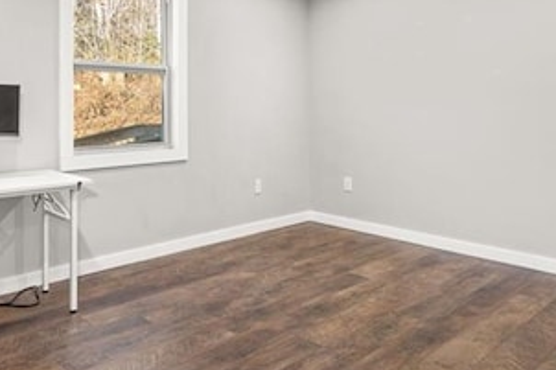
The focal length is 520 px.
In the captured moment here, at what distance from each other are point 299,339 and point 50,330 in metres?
1.29

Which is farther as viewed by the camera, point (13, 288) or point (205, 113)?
point (205, 113)

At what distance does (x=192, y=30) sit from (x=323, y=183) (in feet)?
6.87

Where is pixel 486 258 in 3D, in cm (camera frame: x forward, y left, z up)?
(435, -155, -53)

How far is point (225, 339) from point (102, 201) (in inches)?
59.9

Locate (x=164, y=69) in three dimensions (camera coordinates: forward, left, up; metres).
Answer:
(4.11, 0.94, 0.95)

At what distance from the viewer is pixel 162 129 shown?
421 cm

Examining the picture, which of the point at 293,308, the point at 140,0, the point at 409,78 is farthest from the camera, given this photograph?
the point at 409,78

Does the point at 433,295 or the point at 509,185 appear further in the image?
the point at 509,185

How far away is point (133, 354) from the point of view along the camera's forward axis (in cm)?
252

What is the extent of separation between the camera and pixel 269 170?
503 centimetres

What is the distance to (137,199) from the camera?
3.91 metres

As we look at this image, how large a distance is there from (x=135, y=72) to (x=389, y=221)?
2606mm

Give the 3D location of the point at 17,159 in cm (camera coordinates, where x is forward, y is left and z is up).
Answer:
(315, 167, 16)

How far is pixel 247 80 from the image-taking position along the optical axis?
4710mm

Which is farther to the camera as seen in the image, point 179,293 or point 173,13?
point 173,13

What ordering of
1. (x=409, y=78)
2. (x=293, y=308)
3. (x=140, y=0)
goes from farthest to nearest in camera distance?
(x=409, y=78)
(x=140, y=0)
(x=293, y=308)

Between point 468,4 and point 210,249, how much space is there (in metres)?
2.84

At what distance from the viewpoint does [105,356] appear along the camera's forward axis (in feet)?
8.15

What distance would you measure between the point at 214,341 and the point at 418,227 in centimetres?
257

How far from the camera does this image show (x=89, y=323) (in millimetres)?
2831

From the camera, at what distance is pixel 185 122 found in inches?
164

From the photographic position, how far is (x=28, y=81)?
3.15 m
